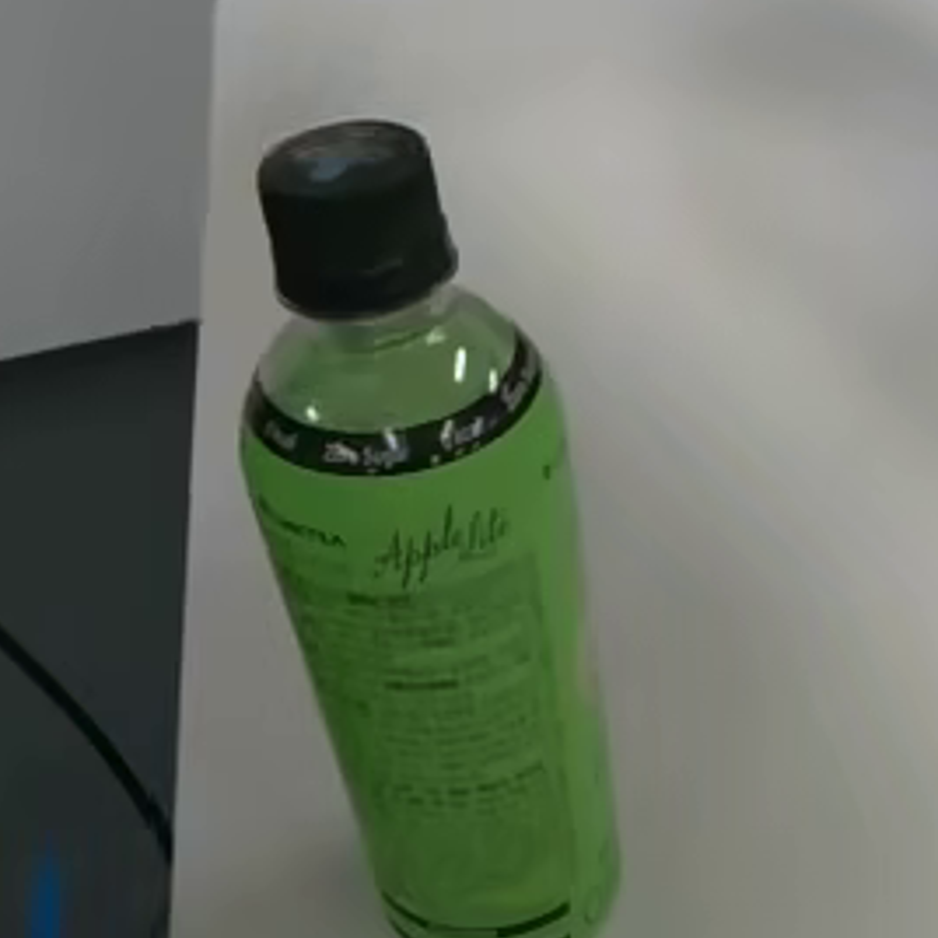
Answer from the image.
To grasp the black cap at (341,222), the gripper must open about 1.1 inches.
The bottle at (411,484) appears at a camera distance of 9.4 inches.
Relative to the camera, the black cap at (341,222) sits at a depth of 8.7 inches.
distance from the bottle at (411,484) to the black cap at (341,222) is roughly 1.8 inches
